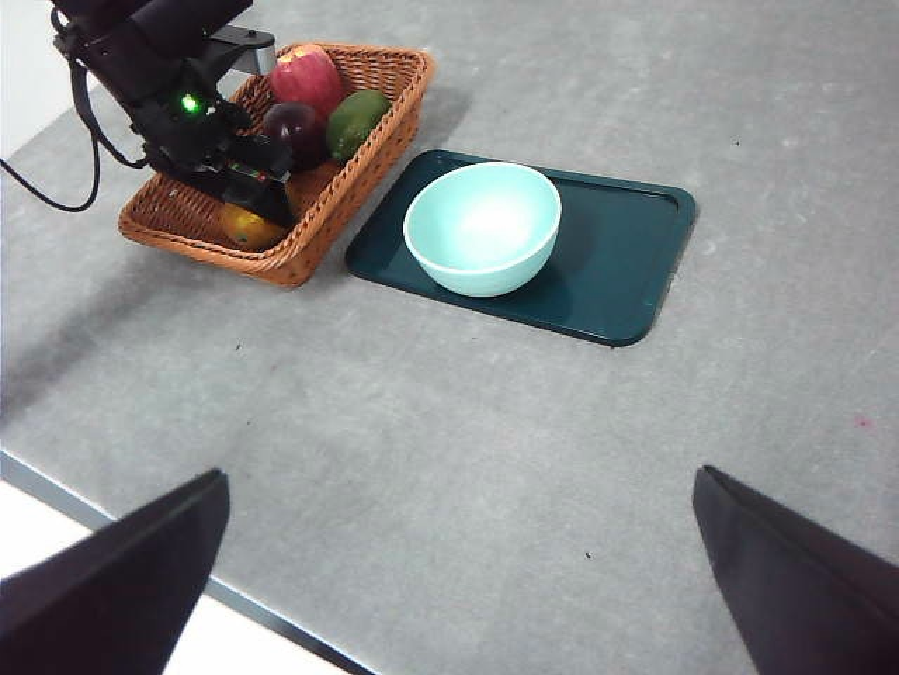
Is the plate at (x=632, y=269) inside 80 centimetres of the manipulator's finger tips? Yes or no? Yes
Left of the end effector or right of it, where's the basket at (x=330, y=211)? Left
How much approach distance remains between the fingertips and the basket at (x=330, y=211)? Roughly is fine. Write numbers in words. Forty-two centimetres
